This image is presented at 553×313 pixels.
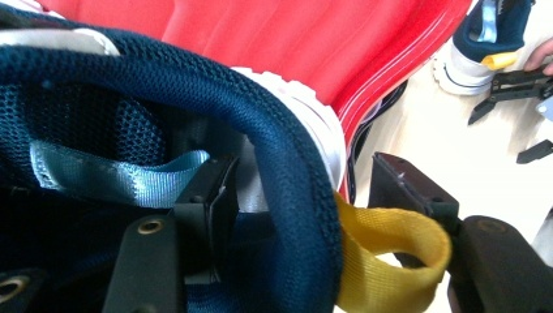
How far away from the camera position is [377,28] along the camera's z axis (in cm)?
15.0

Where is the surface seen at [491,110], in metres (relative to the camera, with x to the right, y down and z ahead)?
(0.289, -0.063, 0.379)

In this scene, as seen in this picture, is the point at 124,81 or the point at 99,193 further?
the point at 99,193

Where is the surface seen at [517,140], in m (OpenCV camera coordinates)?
(0.341, -0.023, 0.398)

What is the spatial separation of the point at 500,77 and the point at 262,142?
0.418 metres

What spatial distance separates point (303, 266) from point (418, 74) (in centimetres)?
43.9

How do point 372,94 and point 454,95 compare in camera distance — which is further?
point 454,95

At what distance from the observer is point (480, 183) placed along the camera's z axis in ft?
1.354

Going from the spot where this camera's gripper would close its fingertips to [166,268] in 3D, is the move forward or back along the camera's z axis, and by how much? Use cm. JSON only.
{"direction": "back", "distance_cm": 6.0}

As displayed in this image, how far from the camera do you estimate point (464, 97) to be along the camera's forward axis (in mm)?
413

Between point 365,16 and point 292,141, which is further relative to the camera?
point 365,16

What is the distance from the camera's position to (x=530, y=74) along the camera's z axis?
33.5 centimetres

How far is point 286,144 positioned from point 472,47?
37.6cm

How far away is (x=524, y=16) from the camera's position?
339 millimetres

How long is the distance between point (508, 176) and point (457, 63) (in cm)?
18.2

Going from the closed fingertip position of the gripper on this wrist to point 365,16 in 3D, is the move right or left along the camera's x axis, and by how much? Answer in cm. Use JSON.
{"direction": "right", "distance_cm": 3.8}

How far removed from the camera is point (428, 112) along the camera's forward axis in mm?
426

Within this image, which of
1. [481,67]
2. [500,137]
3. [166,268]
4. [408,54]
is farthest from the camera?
[500,137]

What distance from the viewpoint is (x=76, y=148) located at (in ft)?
0.299

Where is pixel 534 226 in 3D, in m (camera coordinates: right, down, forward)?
(0.363, 0.098, 0.397)

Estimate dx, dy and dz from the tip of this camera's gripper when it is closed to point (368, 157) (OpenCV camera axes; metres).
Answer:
(0.136, -0.007, 0.339)

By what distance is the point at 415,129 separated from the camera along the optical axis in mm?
432

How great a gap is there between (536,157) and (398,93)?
0.701 feet

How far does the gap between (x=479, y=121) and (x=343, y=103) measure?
1.199ft

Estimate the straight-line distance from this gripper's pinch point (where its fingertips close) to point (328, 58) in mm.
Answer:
77

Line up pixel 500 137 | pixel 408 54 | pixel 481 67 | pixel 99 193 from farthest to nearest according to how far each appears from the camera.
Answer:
pixel 500 137, pixel 481 67, pixel 408 54, pixel 99 193

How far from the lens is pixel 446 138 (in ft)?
1.383
